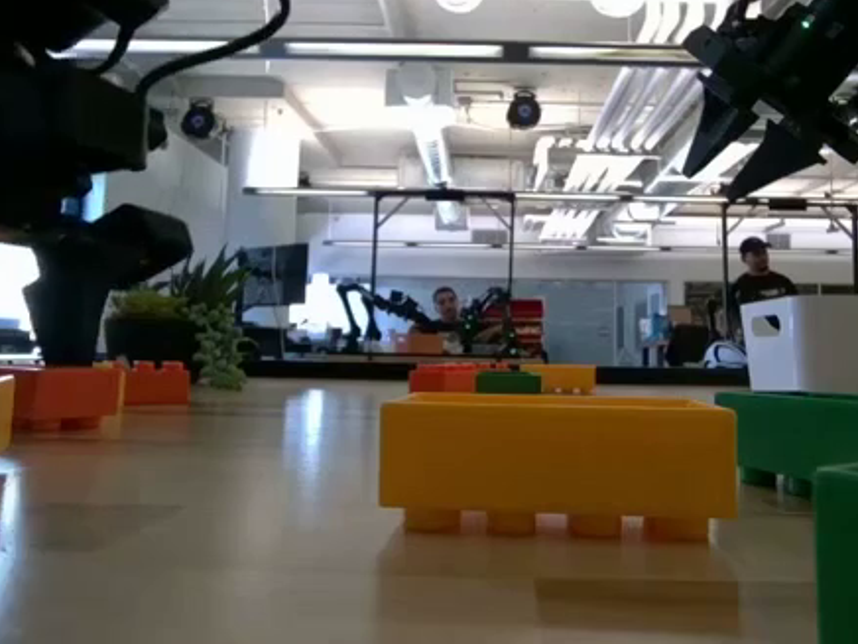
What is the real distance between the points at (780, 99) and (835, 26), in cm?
5.7
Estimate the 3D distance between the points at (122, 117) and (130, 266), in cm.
8.8
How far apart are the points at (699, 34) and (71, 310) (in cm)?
42.6
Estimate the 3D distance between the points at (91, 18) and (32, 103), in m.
0.07
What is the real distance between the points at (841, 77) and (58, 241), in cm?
51.0
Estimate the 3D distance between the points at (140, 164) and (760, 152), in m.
0.47
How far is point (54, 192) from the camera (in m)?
0.30
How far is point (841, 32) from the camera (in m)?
0.44
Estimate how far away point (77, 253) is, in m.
0.31
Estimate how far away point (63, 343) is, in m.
0.30
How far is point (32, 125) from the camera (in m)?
0.25
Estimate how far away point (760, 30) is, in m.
0.50
